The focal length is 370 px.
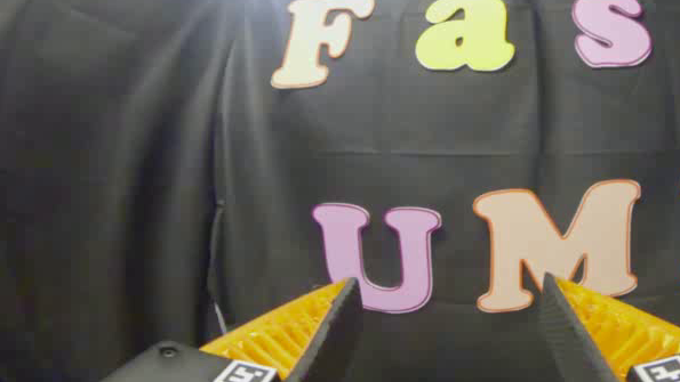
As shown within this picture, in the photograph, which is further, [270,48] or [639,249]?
[270,48]

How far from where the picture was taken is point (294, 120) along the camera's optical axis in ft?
3.131

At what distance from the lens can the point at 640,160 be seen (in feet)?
1.987

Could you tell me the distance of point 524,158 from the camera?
2.359 feet

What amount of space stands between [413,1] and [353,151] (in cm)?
48.2

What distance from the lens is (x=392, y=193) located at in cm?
84.2

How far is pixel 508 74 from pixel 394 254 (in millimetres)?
540

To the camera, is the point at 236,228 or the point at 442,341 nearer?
the point at 442,341

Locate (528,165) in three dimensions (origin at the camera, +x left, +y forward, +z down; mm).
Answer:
(-394, 716, -55)

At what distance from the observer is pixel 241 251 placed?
3.323 ft

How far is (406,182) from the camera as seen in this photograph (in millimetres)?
828

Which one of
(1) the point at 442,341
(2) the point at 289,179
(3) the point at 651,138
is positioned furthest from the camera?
(2) the point at 289,179

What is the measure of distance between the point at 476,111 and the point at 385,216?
0.341 m

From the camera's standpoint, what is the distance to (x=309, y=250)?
0.933 meters

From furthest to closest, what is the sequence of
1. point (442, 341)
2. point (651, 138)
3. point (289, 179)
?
point (289, 179) → point (442, 341) → point (651, 138)

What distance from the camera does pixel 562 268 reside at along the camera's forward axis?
26.84 inches

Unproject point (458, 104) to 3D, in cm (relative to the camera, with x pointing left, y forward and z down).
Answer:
(-26.2, 78.6, -22.3)

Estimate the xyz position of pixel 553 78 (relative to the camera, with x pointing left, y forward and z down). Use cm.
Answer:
(-46.7, 70.1, -28.9)

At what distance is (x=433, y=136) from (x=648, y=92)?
52.2 centimetres

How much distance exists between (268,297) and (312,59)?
2.426ft

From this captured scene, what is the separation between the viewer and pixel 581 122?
67.0cm

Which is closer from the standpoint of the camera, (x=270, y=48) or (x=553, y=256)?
(x=553, y=256)

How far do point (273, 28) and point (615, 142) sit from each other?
99.1 cm
